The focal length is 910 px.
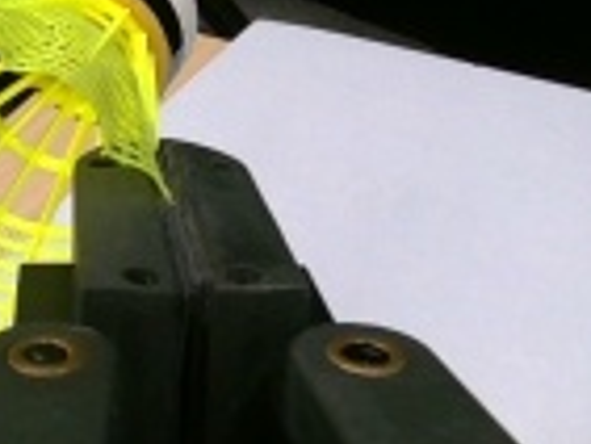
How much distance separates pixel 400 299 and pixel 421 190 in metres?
0.063

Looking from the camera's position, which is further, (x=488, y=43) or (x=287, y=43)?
(x=488, y=43)

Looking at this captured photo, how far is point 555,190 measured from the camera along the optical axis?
41.5 centimetres

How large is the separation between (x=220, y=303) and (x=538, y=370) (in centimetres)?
28.6

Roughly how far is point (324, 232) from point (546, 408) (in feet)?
0.372

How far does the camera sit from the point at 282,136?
447 mm

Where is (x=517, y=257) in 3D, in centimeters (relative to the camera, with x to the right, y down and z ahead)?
(8.5, 1.4, 38.9)

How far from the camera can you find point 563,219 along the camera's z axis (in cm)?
40.3

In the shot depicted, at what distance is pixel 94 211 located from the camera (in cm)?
9.8

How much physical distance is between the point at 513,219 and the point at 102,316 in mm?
338

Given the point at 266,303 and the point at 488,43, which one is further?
the point at 488,43

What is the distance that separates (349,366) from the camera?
76 mm

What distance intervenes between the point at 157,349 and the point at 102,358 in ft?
0.033

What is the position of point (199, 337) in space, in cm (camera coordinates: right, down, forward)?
(-0.9, 1.1, 8.4)

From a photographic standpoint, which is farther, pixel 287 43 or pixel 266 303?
pixel 287 43

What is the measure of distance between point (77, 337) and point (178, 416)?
0.015 m

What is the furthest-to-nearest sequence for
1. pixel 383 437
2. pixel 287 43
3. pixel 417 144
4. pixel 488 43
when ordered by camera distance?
pixel 488 43
pixel 287 43
pixel 417 144
pixel 383 437

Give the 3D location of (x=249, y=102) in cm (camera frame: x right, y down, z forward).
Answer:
(-2.5, -6.0, 46.8)

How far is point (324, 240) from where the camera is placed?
39.8cm

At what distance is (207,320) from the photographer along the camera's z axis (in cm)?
8.2

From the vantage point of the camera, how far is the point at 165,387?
83mm

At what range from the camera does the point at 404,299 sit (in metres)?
0.375

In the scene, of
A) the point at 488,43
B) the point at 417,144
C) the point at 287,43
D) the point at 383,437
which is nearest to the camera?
the point at 383,437
